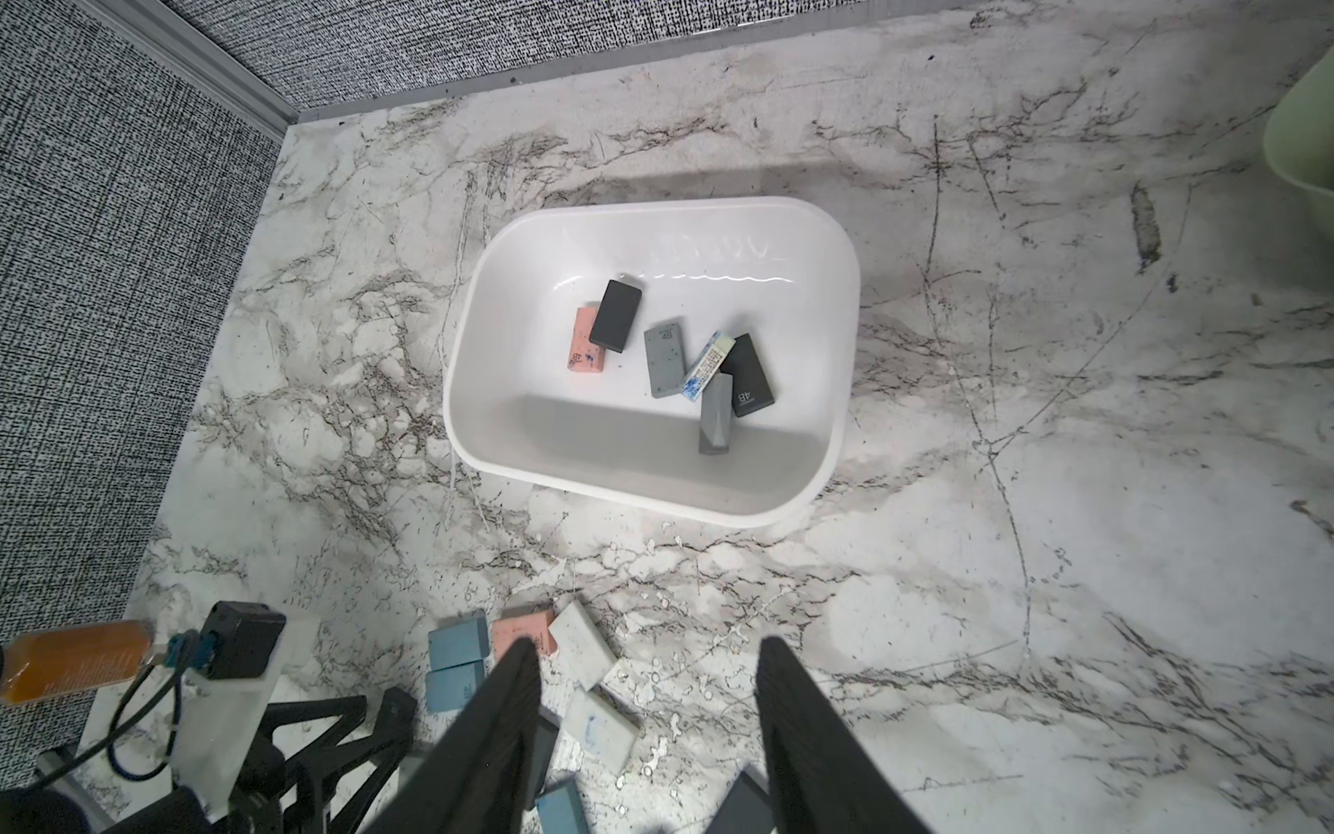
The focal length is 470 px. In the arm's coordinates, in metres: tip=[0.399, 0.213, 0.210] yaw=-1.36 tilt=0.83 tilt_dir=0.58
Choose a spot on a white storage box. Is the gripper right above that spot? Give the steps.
White storage box: at (634, 454)
Spot straight below the gripper: (774, 598)
Error right in the image ≈ -0.088 m
Error up in the image ≈ 0.083 m
Image right, in the arm's axes = (cos(yaw), sin(yaw)) = (cos(-1.36), sin(-1.36)) = (0.209, -0.978)
Image up, in the arm's axes = (-sin(yaw), cos(yaw)) = (0.978, 0.209)
Move = error right × image right + error up × image up = -0.088 × (0.209, -0.978) + 0.083 × (0.978, 0.209) = (0.063, 0.103) m
New position = tip + move = (0.399, 0.213) + (0.063, 0.103) = (0.462, 0.316) m
Length of the move = √(0.063² + 0.103²) = 0.121 m
Lined up (within 0.02 m)? 0.121 ≥ 0.02, so no
